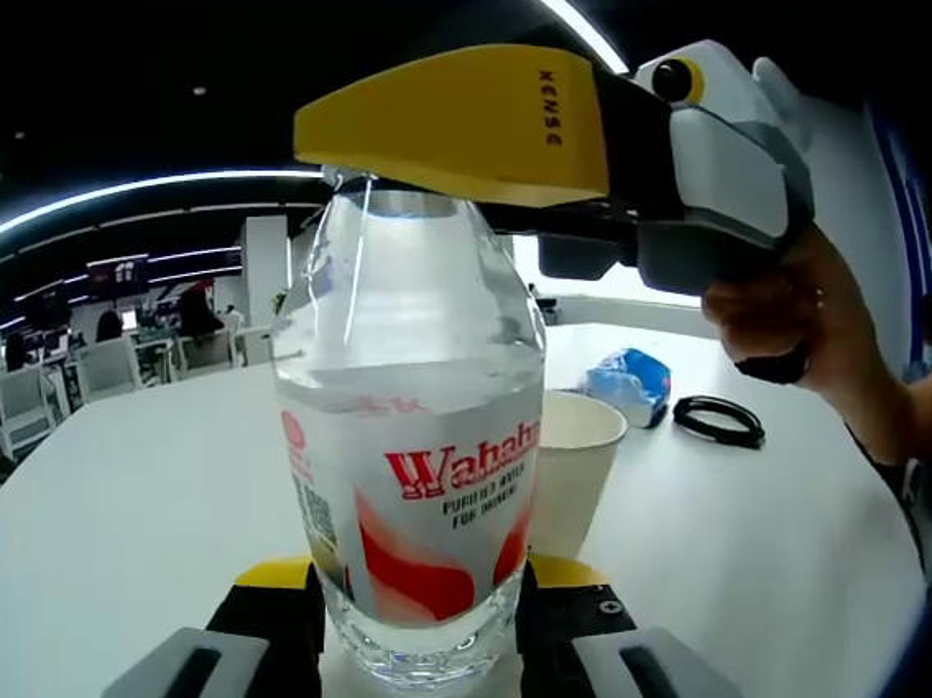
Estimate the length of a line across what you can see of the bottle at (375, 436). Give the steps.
Actual size ≈ 5.2 cm
Opposite edges: (285, 432), (536, 444)
Apparent size = √((536 - 285)² + (444 - 432)²) = 251 px
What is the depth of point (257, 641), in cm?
5.4
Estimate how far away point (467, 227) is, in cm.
6.3
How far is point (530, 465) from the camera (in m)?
0.073
